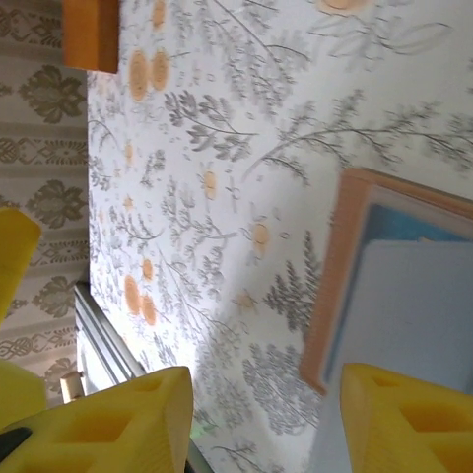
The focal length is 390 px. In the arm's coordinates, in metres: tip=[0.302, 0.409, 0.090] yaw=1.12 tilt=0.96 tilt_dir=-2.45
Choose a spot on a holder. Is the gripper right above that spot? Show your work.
Holder: pixel (333, 267)
Where the gripper would land: (429, 319)
Offset right in the image ~ -0.045 m
Offset up in the image ~ 0.014 m
Image right, in the arm's axes = (cos(yaw), sin(yaw)) = (cos(1.12), sin(1.12)) = (0.436, 0.900)
Image up, in the arm's axes = (-sin(yaw), cos(yaw)) = (-0.900, 0.436)
Move = offset right * image right + offset up * image up = -0.045 * (0.436, 0.900) + 0.014 * (-0.900, 0.436) = (-0.032, -0.034) m
New position = tip + move = (0.302, 0.409) + (-0.032, -0.034) = (0.270, 0.375) m
Distance to move = sqrt((-0.032)**2 + (-0.034)**2) = 0.047 m
Lined up (within 0.02 m)? 0.047 >= 0.02, so no
